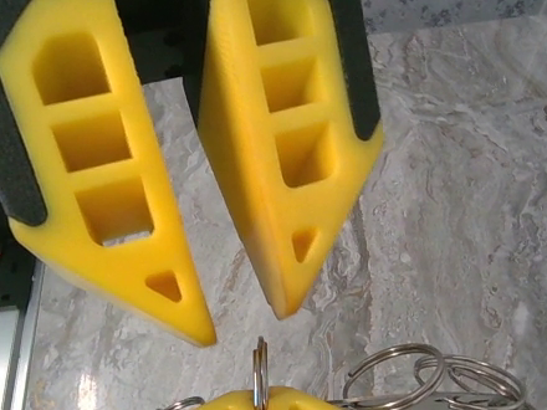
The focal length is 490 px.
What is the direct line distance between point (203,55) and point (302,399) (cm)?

About 7.1 cm.

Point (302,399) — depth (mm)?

Roughly 84 mm.

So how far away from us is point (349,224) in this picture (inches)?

Looks like 20.0 in.

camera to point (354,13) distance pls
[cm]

Estimated at 9.1 cm.

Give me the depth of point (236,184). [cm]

It's 10.1 cm away.

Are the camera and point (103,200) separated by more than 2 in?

Yes

